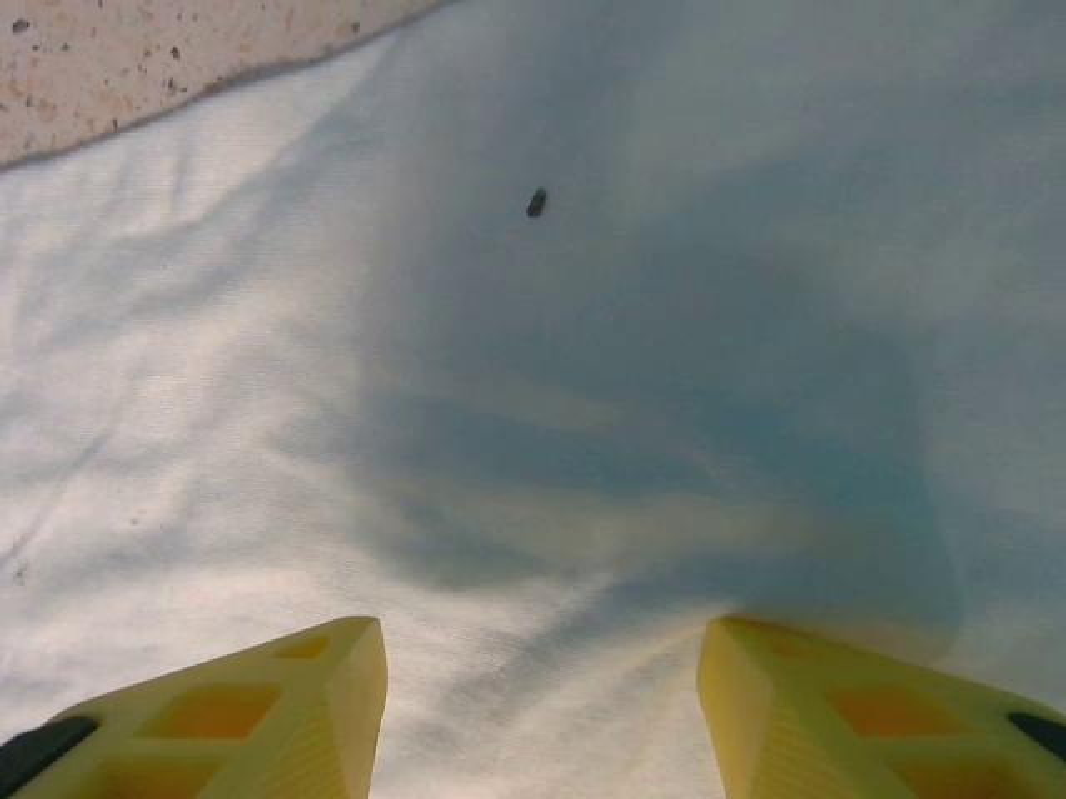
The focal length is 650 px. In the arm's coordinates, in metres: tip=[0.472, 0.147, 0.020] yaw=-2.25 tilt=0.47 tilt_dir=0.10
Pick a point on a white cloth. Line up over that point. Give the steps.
White cloth: at (317, 387)
Where the gripper would land: (563, 623)
Offset right in the picture ≈ -0.042 m
Offset up in the picture ≈ 0.035 m
Picture right, in the arm's axes = (cos(yaw), sin(yaw)) = (cos(-2.25), sin(-2.25)) = (-0.628, -0.778)
Picture up, in the arm's axes = (-sin(yaw), cos(yaw)) = (0.778, -0.628)
Move = offset right × picture right + offset up × picture up = -0.042 × (-0.628, -0.778) + 0.035 × (0.778, -0.628) = (0.054, 0.011) m
Goal = tip + move = (0.472, 0.147) + (0.054, 0.011) = (0.526, 0.158) m
Distance to move = √(0.054² + 0.011²) = 0.055 m
Lined up before moving (within 0.02 m)? 0.055 ≥ 0.02, so no
